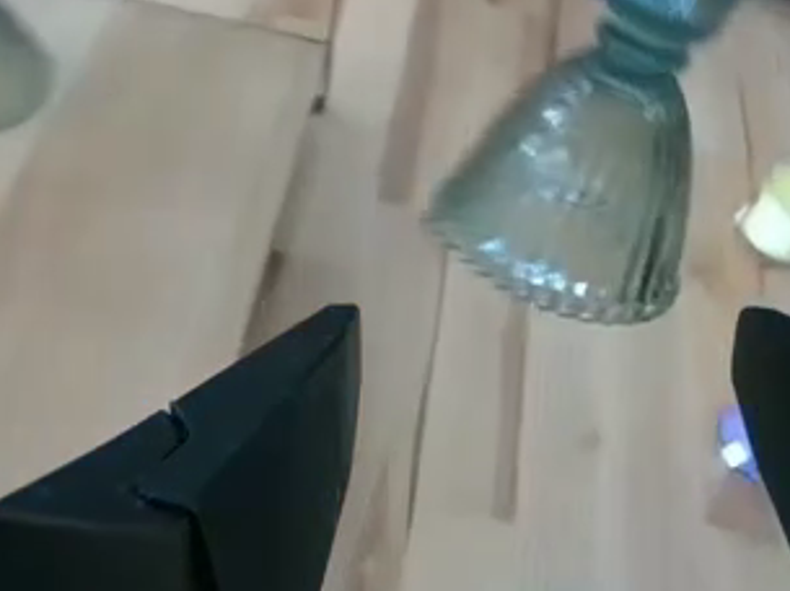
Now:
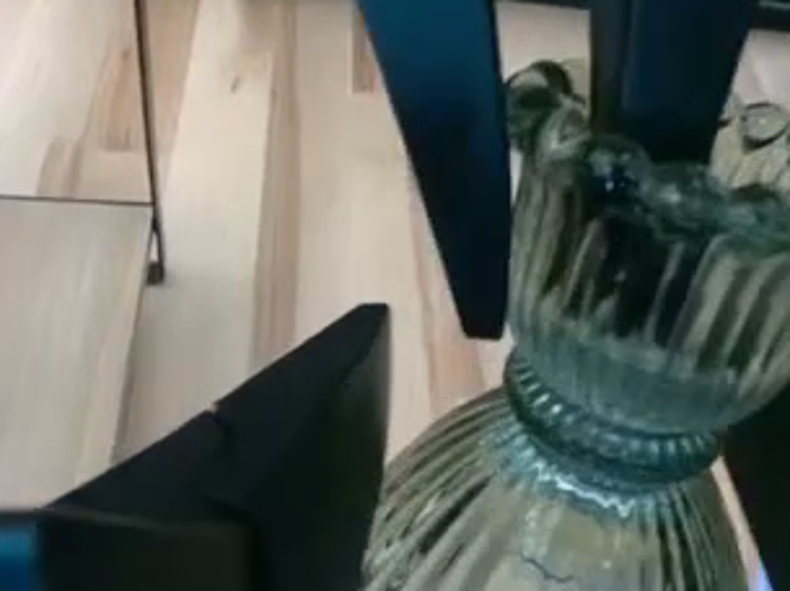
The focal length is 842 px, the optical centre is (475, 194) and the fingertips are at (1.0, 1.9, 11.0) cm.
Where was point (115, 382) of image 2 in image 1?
[291, 156]
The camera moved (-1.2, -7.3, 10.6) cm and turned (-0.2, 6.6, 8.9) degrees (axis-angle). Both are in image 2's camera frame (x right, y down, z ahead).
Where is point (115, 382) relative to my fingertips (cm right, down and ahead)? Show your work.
Match in image 1: (291, 156)
Lens distortion: small
Without the rotation = (291, 156) rotated by (0.2, -6.6, -8.9) degrees = (183, 189)
Parallax in y = 189 − 382 = -193 px
Pixels from centre = 189 − 194 = -5 px
Depth = (focal length × move down − pixels from centre × move ahead) ÷ parallax = (842 × (-7.3) − (-5) × 10.6) ÷ (-193) = (-6146.6 − (-53)) ÷ (-193) = -6093.6 ÷ (-193) = 31.6 cm
Right of the camera = (x − centre x) × depth ÷ focal length = (115 − 475) × 31.6 ÷ 842 = -13.5 cm
Down from the camera = (y − centre y) × depth ÷ focal length = (382 − 194) × 31.6 ÷ 842 = 7.1 cm
From the fingertips = (right, down, depth) − fingertips = (-13.5, 7.1, 31.6) − (1.0, 1.9, 11.0) = (-14.5, 5.2, 20.6) cm
If I closed now, would that point be between the fingertips? no
